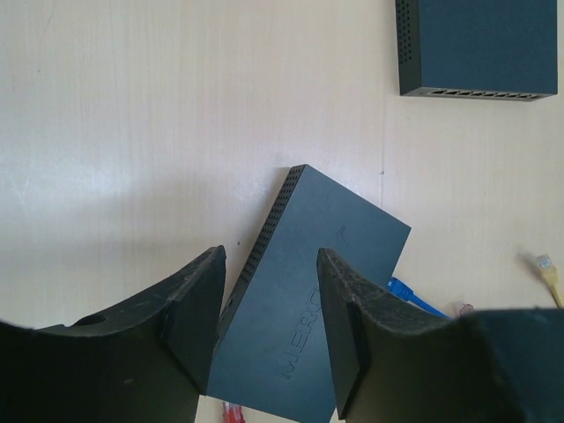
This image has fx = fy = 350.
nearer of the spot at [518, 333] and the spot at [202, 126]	the spot at [518, 333]
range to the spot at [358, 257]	238 mm
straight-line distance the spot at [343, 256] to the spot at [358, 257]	12 mm
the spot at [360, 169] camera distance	266 mm
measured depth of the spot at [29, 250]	192 mm
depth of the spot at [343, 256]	234 mm
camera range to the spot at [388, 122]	273 mm
